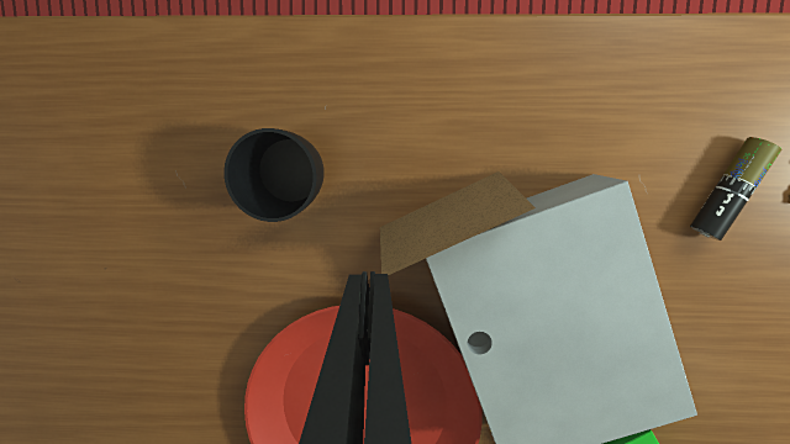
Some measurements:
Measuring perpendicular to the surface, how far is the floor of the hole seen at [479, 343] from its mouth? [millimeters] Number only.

11

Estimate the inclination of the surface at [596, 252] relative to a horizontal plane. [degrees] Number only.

0

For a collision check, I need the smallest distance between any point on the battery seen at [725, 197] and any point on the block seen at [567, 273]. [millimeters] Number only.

50

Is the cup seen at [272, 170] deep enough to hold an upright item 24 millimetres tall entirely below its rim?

Yep

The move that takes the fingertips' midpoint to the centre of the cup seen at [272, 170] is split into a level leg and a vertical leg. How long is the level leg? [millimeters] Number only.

81

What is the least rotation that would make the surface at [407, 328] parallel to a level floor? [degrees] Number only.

33

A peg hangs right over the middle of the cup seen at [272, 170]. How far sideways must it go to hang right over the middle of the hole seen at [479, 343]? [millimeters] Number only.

171

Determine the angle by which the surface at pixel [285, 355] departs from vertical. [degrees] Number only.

59

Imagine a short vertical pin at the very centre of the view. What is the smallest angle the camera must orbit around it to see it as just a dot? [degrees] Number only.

10

